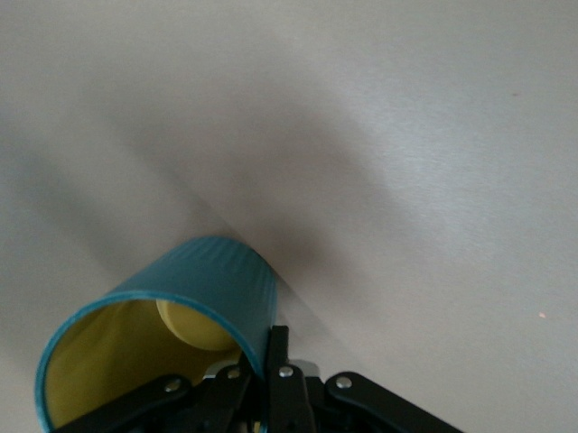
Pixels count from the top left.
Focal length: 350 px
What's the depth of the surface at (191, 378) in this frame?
0.184 m.

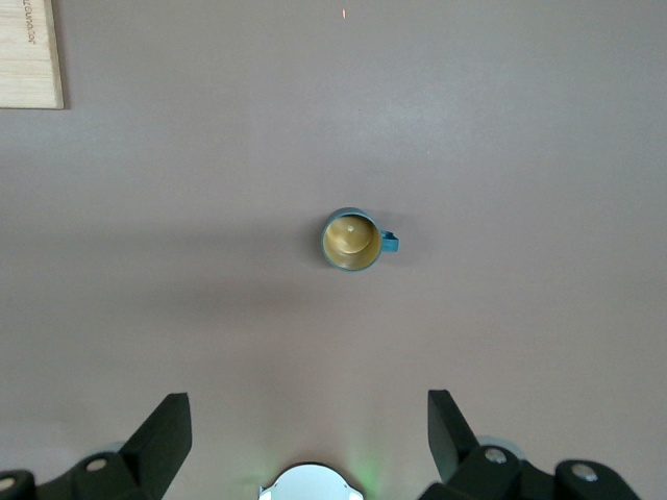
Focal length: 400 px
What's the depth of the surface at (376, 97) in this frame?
0.589 m.

